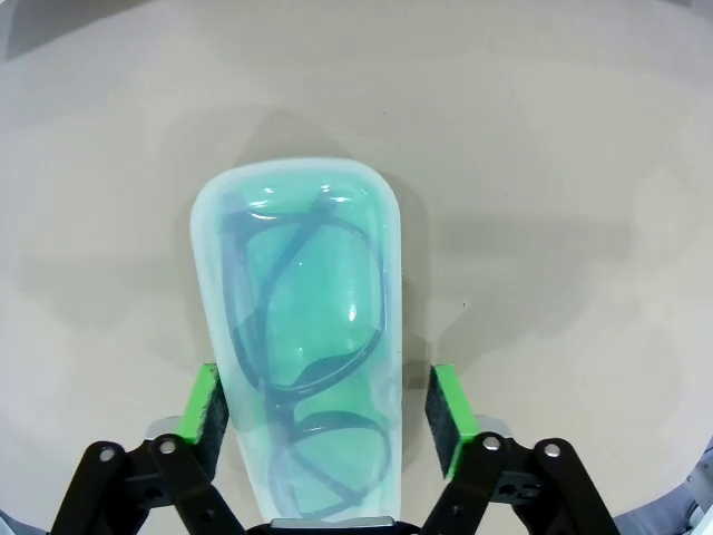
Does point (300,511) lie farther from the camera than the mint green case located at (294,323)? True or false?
true
